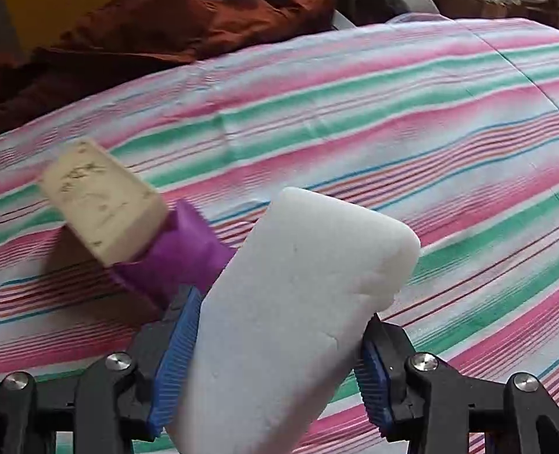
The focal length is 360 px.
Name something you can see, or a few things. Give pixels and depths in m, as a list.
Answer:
- packet (181,258): 0.188 m
- white sponge block (294,333): 0.101 m
- carton (100,208): 0.187 m

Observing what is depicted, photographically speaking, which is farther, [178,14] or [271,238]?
[178,14]

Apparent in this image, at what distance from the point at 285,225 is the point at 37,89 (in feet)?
1.528

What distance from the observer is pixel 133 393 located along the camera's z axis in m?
0.072

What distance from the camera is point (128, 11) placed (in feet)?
1.299

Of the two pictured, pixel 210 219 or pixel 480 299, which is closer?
pixel 480 299

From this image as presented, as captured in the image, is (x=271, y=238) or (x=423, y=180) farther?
(x=423, y=180)

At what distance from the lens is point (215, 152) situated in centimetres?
27.0

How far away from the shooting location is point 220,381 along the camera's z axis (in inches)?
3.98

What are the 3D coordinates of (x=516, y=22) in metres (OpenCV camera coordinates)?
(0.353, -0.290, 0.375)

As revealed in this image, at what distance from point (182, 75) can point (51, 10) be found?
62.3cm

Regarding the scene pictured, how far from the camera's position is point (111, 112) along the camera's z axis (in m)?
0.314

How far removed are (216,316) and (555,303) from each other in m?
0.207

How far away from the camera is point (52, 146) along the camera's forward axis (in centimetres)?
29.7

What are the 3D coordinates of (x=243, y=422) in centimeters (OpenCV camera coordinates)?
(-1.0, 5.7, 9.2)

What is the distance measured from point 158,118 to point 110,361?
266 mm

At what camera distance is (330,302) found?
102 mm

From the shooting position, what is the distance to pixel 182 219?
0.643 feet
